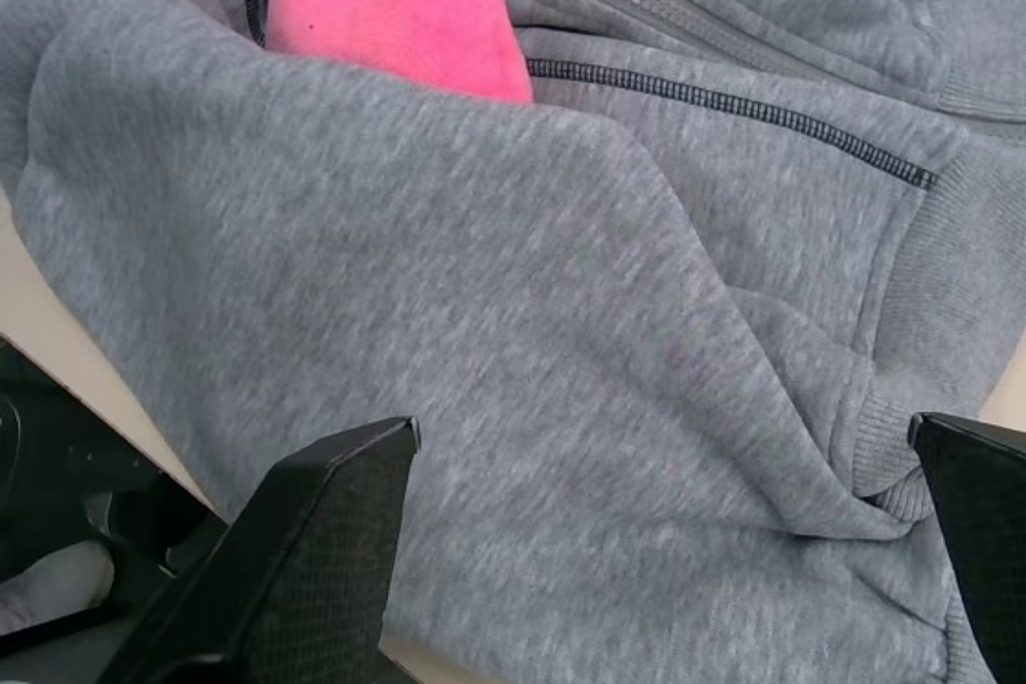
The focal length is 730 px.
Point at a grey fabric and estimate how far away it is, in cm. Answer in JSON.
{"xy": [664, 315], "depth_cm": 13.8}
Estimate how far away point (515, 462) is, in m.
0.146
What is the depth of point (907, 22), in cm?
20.5
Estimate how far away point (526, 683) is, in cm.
15.3
